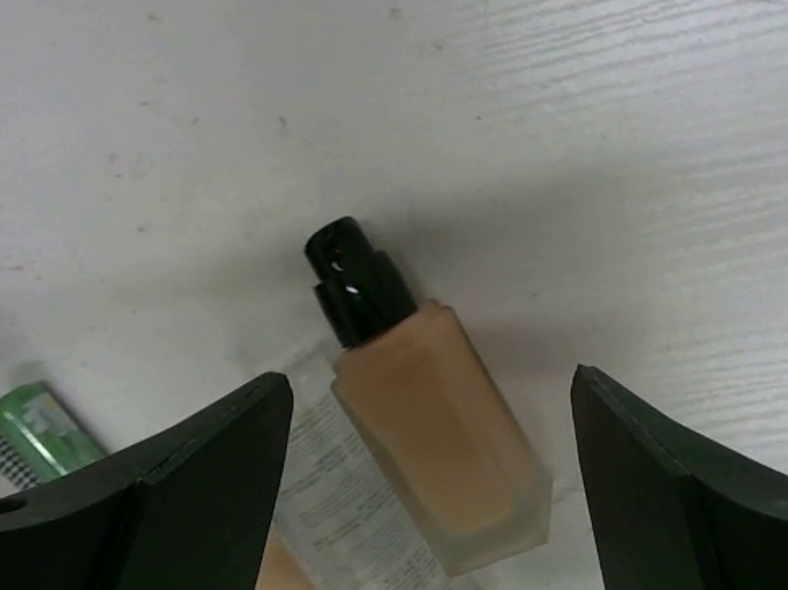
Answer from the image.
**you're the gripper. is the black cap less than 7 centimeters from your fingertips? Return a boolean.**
true

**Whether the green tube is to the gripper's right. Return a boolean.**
false

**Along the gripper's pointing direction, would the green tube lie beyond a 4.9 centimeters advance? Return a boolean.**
false

